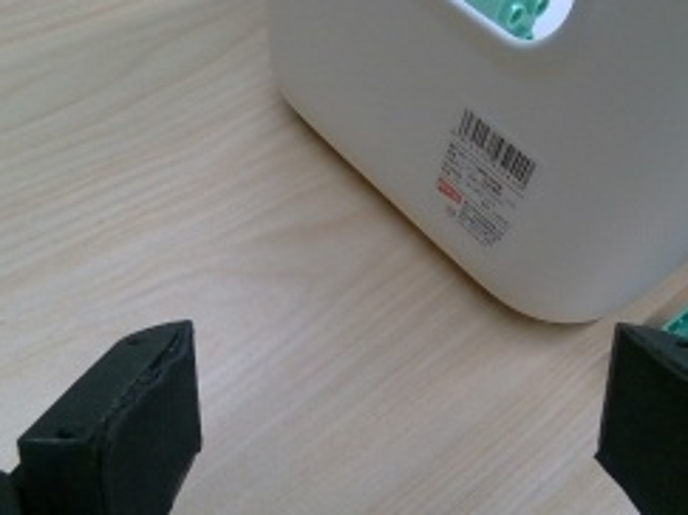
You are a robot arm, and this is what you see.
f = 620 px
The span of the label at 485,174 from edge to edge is 2.6 centimetres.
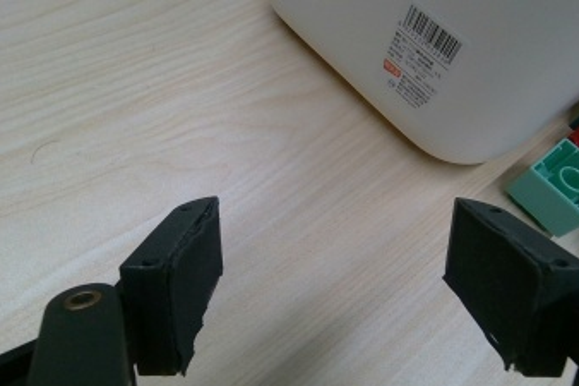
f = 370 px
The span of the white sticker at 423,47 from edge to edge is 2.6 centimetres.
